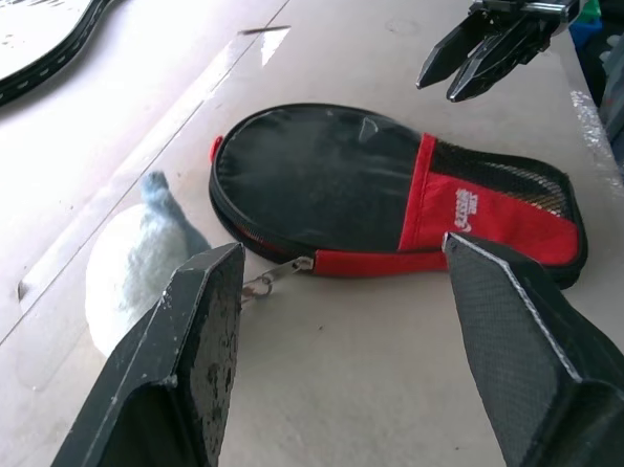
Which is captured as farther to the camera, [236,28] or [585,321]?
[236,28]

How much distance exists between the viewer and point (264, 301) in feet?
0.83

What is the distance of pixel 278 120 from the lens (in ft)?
1.15

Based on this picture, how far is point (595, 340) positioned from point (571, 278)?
0.24 metres

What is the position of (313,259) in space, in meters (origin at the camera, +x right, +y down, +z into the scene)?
(0.001, 0.017, 0.261)

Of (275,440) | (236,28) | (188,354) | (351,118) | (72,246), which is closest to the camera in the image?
(188,354)

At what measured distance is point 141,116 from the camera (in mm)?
376

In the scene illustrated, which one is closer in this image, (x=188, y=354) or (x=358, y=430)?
(x=188, y=354)

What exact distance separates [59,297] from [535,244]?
30.3cm

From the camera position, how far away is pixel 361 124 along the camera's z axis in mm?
350

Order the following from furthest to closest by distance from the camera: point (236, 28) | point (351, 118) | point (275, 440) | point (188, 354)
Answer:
point (236, 28) → point (351, 118) → point (275, 440) → point (188, 354)

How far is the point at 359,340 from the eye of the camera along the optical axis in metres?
0.24

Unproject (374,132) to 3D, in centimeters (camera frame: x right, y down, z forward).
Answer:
(5.2, -8.4, 34.2)

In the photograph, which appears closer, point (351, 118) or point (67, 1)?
point (351, 118)

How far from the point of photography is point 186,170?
323mm

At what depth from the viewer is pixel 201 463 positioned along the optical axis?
0.217 ft

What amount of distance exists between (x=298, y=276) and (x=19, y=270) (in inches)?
6.90

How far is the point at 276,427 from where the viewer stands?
205 millimetres

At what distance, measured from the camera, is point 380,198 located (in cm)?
29.7

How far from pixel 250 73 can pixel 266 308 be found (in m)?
0.28

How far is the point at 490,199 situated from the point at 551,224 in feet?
0.14

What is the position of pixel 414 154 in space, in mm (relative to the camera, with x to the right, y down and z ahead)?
(81, -62, 325)

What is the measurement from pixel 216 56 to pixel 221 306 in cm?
44.6
